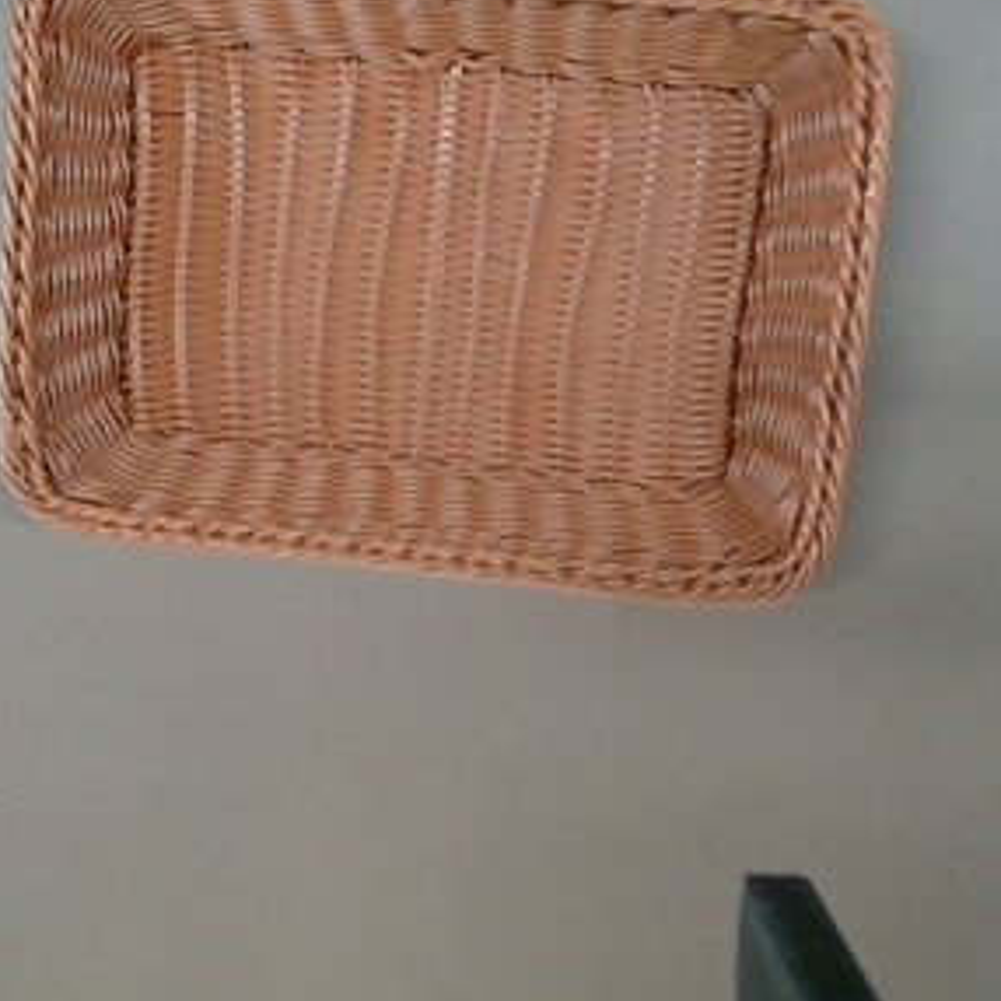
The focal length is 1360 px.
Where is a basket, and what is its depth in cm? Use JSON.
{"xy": [435, 260], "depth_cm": 58.9}
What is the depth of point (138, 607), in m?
0.622
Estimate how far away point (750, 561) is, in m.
0.551
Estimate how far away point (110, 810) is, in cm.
63.7
